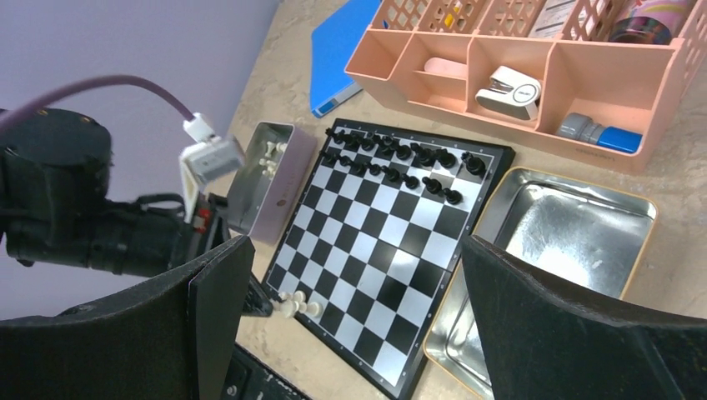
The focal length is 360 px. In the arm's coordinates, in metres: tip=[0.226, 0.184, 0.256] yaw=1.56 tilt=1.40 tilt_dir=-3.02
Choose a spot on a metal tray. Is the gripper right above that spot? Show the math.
Metal tray: at (568, 224)
Spot straight below the gripper: (527, 315)
Gap right in the image ≈ 0.048 m
Gap up in the image ≈ 0.075 m
Image right, in the arm's axes = (cos(yaw), sin(yaw)) = (cos(1.56), sin(1.56)) = (0.011, 1.000)
Image up, in the arm's axes = (-sin(yaw), cos(yaw)) = (-1.000, 0.011)
Move = gap right × image right + gap up × image up = 0.048 × (0.011, 1.000) + 0.075 × (-1.000, 0.011) = (-0.074, 0.049) m
Target = tip + move = (0.226, 0.184) + (-0.074, 0.049) = (0.152, 0.233) m
Length of the move = √((-0.074)² + 0.049²) = 0.089 m
Lined up (within 0.02 m)? 0.089 ≥ 0.02, so no
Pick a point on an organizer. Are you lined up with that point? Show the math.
Organizer: at (617, 82)
Spot straight below the gripper: (527, 315)
Gap right in the image ≈ 0.117 m
Gap up in the image ≈ 0.172 m
Image right, in the arm's axes = (cos(yaw), sin(yaw)) = (cos(1.56), sin(1.56)) = (0.011, 1.000)
Image up, in the arm's axes = (-sin(yaw), cos(yaw)) = (-1.000, 0.011)
Move = gap right × image right + gap up × image up = 0.117 × (0.011, 1.000) + 0.172 × (-1.000, 0.011) = (-0.171, 0.119) m
Target = tip + move = (0.226, 0.184) + (-0.171, 0.119) = (0.055, 0.303) m
Length of the move = √((-0.171)² + 0.119²) = 0.208 m
Lined up (within 0.02 m)? 0.208 ≥ 0.02, so no
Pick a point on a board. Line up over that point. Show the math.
Board: at (367, 253)
Spot straight below the gripper: (527, 315)
Gap right in the image ≈ -0.165 m
Gap up in the image ≈ 0.088 m
Image right, in the arm's axes = (cos(yaw), sin(yaw)) = (cos(1.56), sin(1.56)) = (0.011, 1.000)
Image up, in the arm's axes = (-sin(yaw), cos(yaw)) = (-1.000, 0.011)
Move = gap right × image right + gap up × image up = -0.165 × (0.011, 1.000) + 0.088 × (-1.000, 0.011) = (-0.090, -0.164) m
Target = tip + move = (0.226, 0.184) + (-0.090, -0.164) = (0.136, 0.020) m
Length of the move = √((-0.090)² + (-0.164)²) = 0.187 m
Lined up to begin with (within 0.02 m)? 0.187 ≥ 0.02, so no
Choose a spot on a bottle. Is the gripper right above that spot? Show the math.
Bottle: at (580, 129)
Spot straight below the gripper: (527, 315)
Gap right in the image ≈ 0.081 m
Gap up in the image ≈ 0.145 m
Image right, in the arm's axes = (cos(yaw), sin(yaw)) = (cos(1.56), sin(1.56)) = (0.011, 1.000)
Image up, in the arm's axes = (-sin(yaw), cos(yaw)) = (-1.000, 0.011)
Move = gap right × image right + gap up × image up = 0.081 × (0.011, 1.000) + 0.145 × (-1.000, 0.011) = (-0.144, 0.083) m
Target = tip + move = (0.226, 0.184) + (-0.144, 0.083) = (0.082, 0.267) m
Length of the move = √((-0.144)² + 0.083²) = 0.166 m
Lined up (within 0.02 m)? 0.166 ≥ 0.02, so no
